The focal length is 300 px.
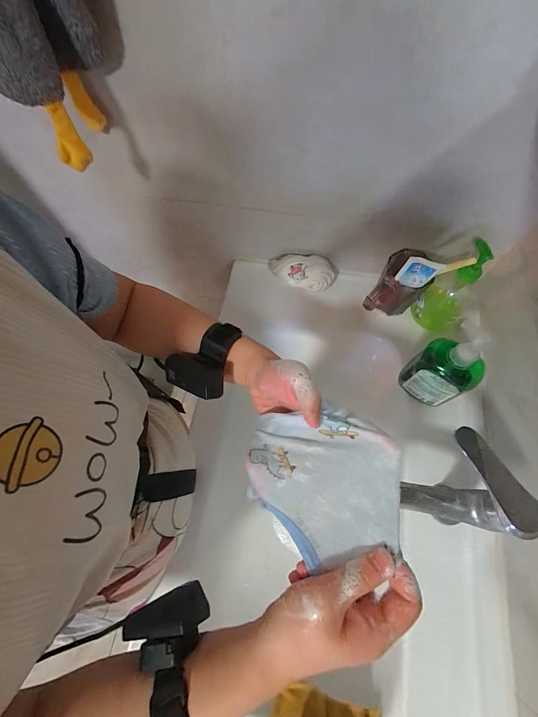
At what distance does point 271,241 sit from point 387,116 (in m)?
0.262

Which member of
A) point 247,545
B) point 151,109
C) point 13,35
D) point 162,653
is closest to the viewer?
point 162,653

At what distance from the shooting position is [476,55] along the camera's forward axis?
28.2cm

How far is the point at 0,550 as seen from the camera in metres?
0.175

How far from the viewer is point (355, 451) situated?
0.856 feet

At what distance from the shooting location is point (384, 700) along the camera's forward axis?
1.268ft

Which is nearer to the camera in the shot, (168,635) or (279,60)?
(168,635)

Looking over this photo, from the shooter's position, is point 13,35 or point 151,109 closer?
point 13,35

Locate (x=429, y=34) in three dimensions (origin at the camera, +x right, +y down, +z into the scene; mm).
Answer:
(148, -299, 272)

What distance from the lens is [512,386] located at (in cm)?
43.9

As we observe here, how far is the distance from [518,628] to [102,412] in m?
0.542

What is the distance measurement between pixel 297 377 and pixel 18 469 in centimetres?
21.3

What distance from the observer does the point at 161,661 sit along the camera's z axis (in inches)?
8.83

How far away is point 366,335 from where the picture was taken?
579 millimetres

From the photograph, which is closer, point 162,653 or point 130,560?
point 162,653

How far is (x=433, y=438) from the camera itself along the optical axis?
48.1 centimetres

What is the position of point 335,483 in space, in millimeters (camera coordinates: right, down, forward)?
(58, 108, 256)

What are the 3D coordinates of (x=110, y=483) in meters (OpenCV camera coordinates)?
(-0.137, 0.109, 0.257)

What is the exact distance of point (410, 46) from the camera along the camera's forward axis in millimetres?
280

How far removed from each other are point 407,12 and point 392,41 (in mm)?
19

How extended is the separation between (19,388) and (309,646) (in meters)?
0.265

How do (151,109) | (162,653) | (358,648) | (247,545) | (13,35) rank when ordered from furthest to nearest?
1. (247,545)
2. (151,109)
3. (13,35)
4. (162,653)
5. (358,648)

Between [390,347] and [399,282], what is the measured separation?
135 millimetres
